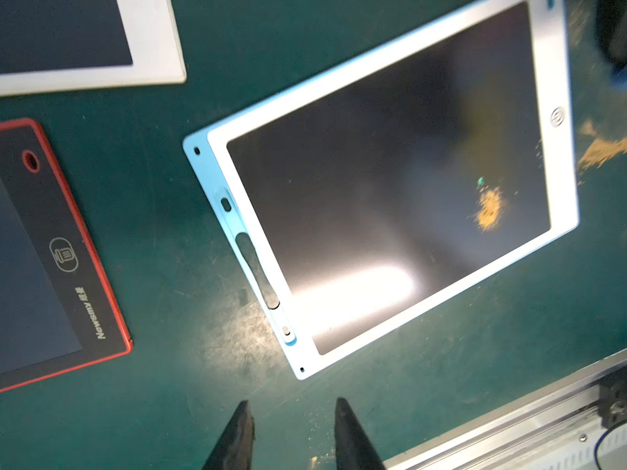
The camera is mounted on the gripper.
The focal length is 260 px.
Depth estimate for the surface at (x=376, y=181), please.
=> approx. 202 millimeters
Which object, the surface at (x=46, y=48) or the surface at (x=465, y=115), has more distance to the camera?
=> the surface at (x=465, y=115)
Depth to the surface at (x=371, y=276), please.
=> approx. 217 millimeters
How far away from the viewer does the surface at (x=282, y=384) sit?
=> approx. 216 millimeters
From the camera, how far is the surface at (x=584, y=98)?
=> approx. 238 millimeters
Guess how far the surface at (x=194, y=214) is from the lens.
=> approx. 173 millimeters
how far apart the surface at (x=371, y=276) and the surface at (x=194, y=214)
=> approx. 141 millimeters
